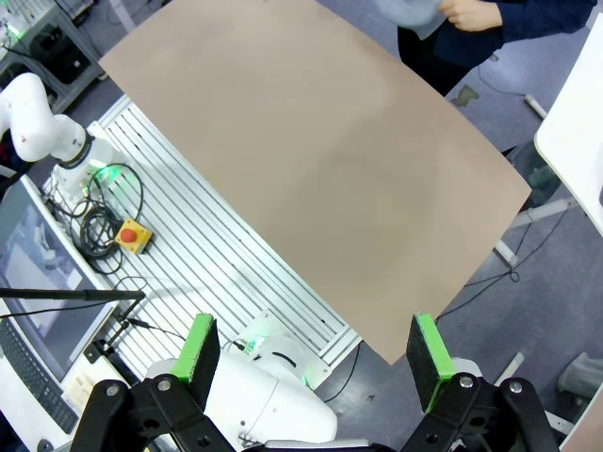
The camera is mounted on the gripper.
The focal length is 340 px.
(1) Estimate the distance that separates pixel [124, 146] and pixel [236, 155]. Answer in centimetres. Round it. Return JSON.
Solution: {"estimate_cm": 43}
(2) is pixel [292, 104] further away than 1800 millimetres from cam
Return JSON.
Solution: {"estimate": false}
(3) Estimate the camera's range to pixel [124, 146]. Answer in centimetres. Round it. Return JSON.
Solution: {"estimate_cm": 94}
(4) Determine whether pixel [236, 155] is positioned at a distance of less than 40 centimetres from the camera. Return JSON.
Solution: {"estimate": false}
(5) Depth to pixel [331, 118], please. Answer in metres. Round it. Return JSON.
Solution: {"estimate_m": 0.80}
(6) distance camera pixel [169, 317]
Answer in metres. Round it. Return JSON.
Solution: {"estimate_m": 0.87}
